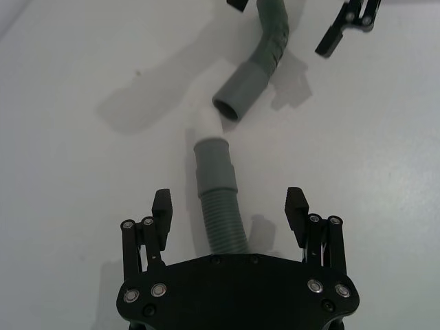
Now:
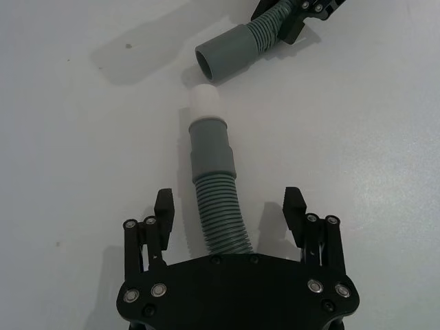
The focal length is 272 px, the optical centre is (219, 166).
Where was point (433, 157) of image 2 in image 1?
[428, 173]
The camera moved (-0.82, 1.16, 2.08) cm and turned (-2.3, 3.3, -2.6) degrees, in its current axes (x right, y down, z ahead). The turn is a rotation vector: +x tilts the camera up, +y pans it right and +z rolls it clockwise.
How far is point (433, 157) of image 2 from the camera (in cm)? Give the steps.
Match in image 1: (428, 173)
Lens distortion: small
Without the rotation = (428, 173) rotated by (2.3, -3.3, 2.6) degrees = (404, 171)
Disparity in x = 404 - 433 = -29 px
Pixels from centre = 404 - 219 = 185 px
Depth = (focal length * move right - pixels from centre * move ahead) / disparity = (272 * (-0.82) - 185 * 2.08) / (-29) = (-223.04 - 384.8) / (-29) = -607.84 / (-29) = 21.0 cm
